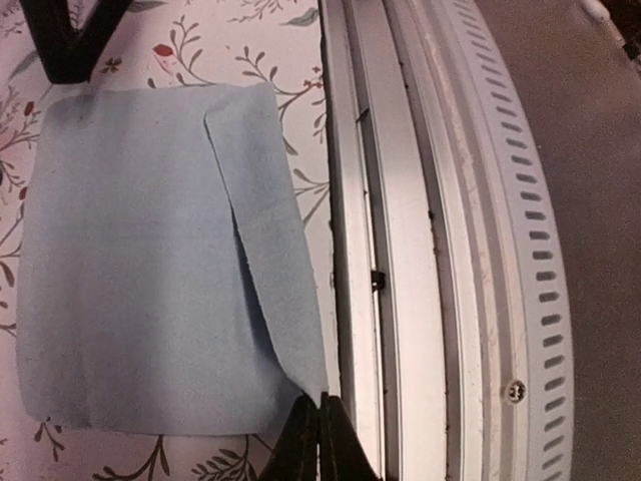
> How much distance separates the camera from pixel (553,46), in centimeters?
around 22.8 cm
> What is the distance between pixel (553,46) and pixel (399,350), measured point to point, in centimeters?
around 30.4 cm
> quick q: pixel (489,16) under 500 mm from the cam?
yes
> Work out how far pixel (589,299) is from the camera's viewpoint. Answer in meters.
around 0.152 m
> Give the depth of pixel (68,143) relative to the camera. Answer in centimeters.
around 11.2 cm
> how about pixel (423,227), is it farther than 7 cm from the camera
yes
